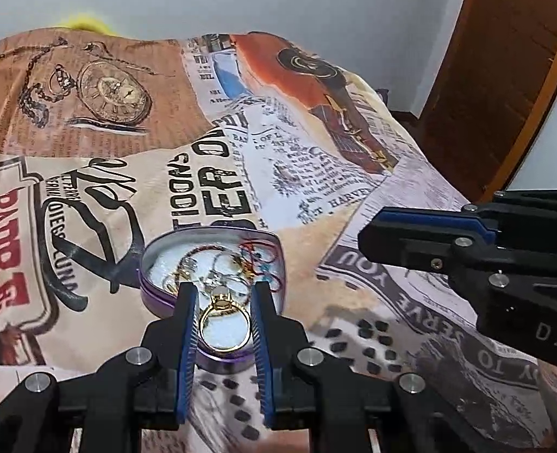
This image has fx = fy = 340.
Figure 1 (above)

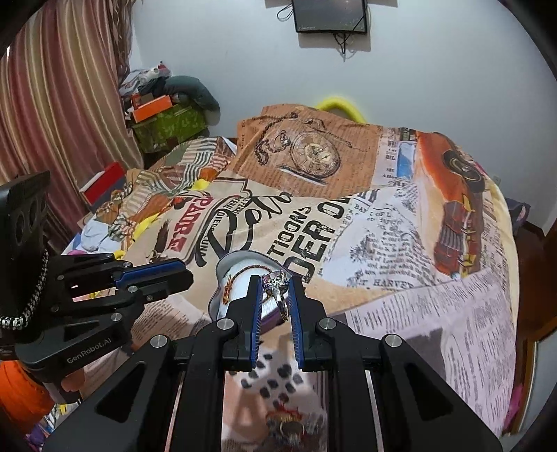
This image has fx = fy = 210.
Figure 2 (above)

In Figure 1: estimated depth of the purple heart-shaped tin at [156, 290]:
8 inches
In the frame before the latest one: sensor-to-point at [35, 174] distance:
13 inches
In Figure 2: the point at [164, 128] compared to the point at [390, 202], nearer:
the point at [390, 202]
